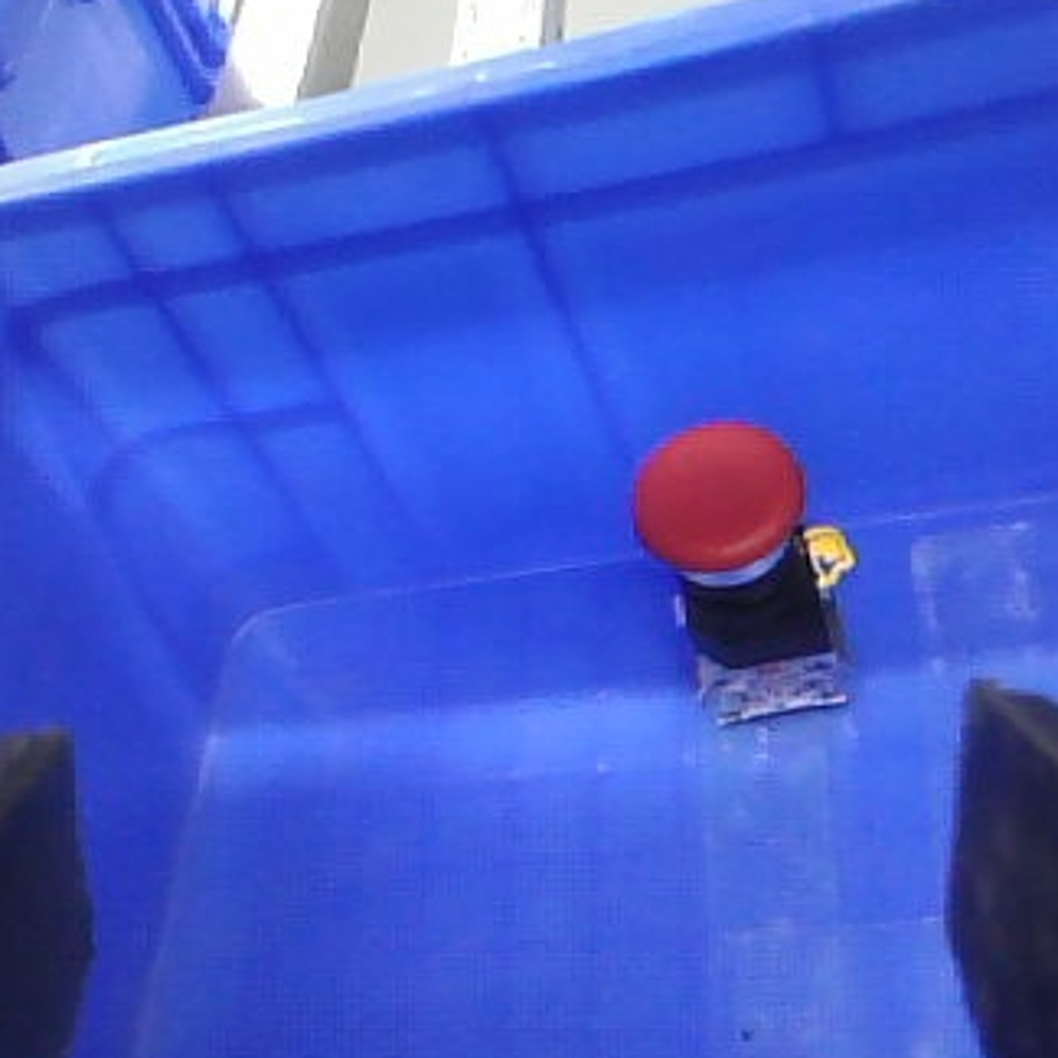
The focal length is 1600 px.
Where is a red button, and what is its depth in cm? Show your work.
Position in the image: (723, 491)
Edges: (635, 497), (804, 497)
Apparent size = 804 - 635 = 169 px
True size ≈ 3.7 cm
Depth = focal length · true size / apparent size = 1600 · 3.7 / 169 = 35.0 cm
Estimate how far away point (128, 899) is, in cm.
39.9
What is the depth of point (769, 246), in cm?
35.7
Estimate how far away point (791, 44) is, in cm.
31.9
